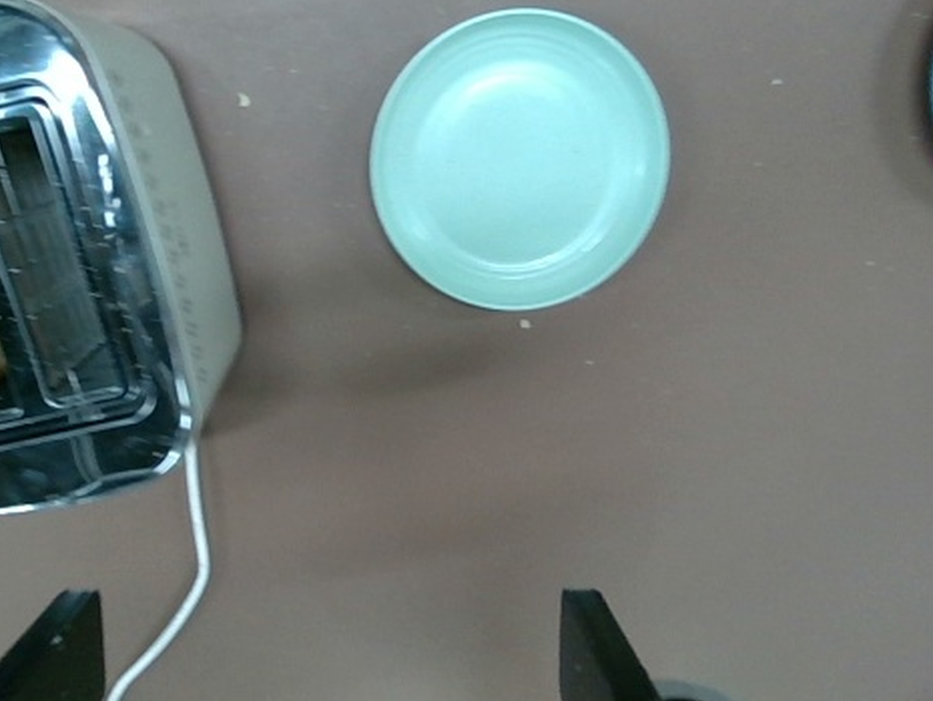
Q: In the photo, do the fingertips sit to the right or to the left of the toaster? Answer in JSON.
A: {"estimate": "right"}
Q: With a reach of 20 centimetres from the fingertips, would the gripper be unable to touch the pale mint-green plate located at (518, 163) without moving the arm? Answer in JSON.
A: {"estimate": true}
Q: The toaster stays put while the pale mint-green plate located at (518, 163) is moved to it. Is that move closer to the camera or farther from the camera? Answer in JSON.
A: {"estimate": "closer"}
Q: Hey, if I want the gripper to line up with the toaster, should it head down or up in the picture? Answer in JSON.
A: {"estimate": "up"}
